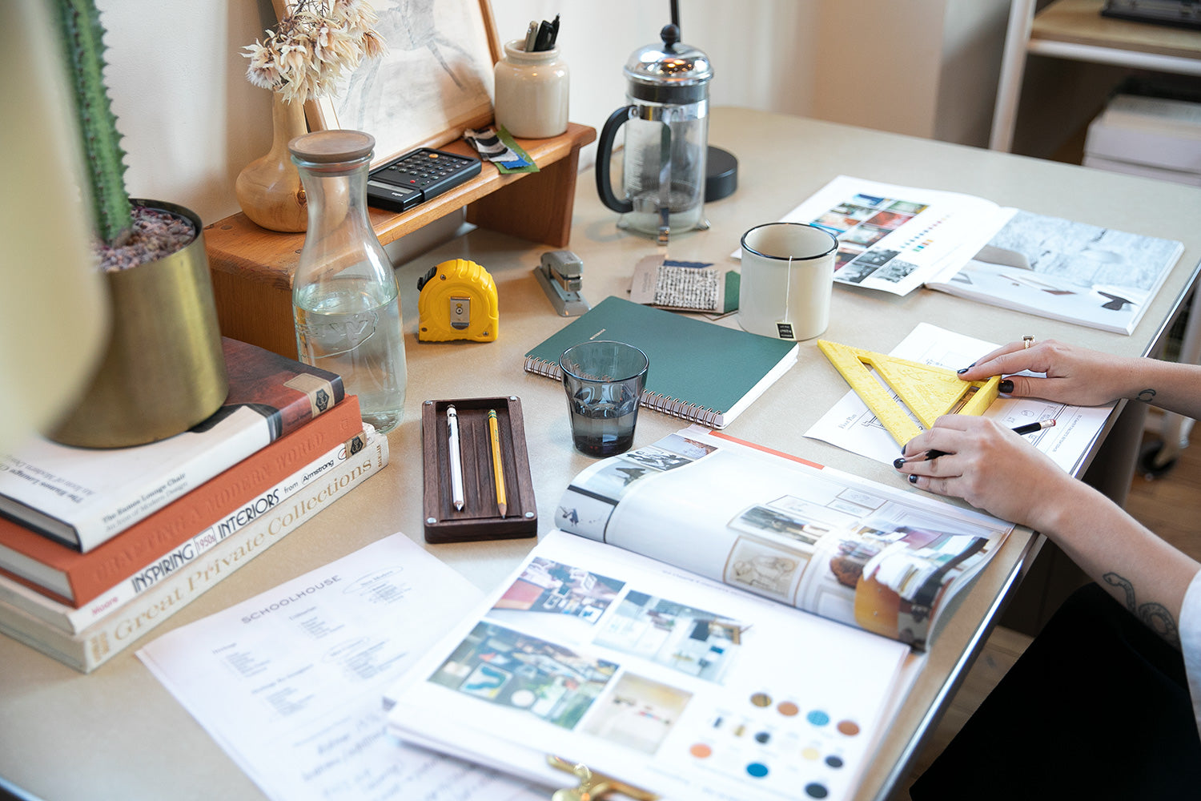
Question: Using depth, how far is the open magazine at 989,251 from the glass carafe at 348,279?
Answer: 68.5 cm.

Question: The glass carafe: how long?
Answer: 23.8 cm.

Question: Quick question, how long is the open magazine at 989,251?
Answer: 39.3 cm.

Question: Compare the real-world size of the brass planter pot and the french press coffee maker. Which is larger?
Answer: The french press coffee maker.

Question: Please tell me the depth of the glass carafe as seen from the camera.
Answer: 110.6 cm.

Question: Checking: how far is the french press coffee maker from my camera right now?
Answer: 145.6 cm.

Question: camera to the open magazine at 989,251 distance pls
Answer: 142.2 cm.

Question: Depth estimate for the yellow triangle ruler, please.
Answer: 118.5 cm.

